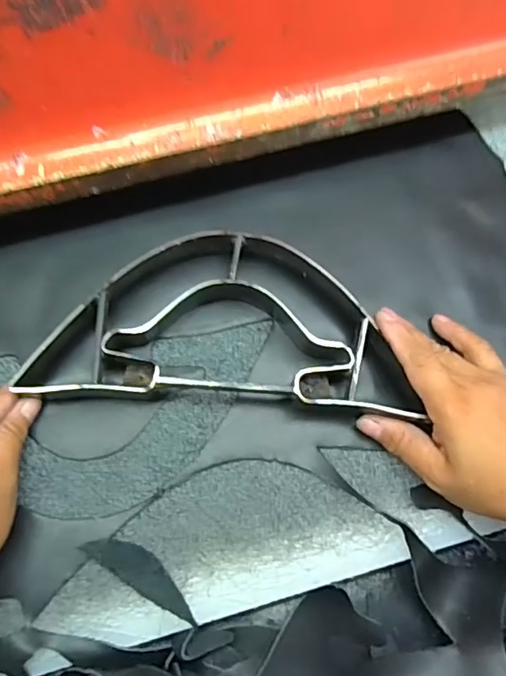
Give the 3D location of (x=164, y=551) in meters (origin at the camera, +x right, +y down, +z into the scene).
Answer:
(-0.056, 0.135, 0.330)

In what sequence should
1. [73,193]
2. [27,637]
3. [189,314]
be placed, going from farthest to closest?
[189,314], [73,193], [27,637]

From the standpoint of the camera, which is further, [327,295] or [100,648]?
[327,295]

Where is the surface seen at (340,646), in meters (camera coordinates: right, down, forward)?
(0.056, 0.198, 0.341)

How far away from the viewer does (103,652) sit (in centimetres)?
31.0

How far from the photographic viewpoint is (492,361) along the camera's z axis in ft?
1.18

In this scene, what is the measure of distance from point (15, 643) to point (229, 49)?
369mm

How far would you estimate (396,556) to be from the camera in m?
0.34

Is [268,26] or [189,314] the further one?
[189,314]

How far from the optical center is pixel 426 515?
352mm

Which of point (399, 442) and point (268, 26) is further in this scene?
point (399, 442)

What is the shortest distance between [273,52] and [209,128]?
0.195 ft

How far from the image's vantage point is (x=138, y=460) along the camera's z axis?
0.35 meters

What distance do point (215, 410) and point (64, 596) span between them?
14.8 cm

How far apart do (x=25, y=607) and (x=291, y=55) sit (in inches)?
14.83

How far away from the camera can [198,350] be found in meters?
0.37

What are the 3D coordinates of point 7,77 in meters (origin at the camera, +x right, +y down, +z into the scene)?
(-0.132, -0.140, 0.278)

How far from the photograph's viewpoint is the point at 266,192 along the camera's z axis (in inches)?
17.01

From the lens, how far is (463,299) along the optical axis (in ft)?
1.31

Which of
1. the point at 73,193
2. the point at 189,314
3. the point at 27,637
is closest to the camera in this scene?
the point at 27,637

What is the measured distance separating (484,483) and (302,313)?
159 mm

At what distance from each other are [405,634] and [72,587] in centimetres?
22.1

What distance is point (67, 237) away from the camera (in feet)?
1.30
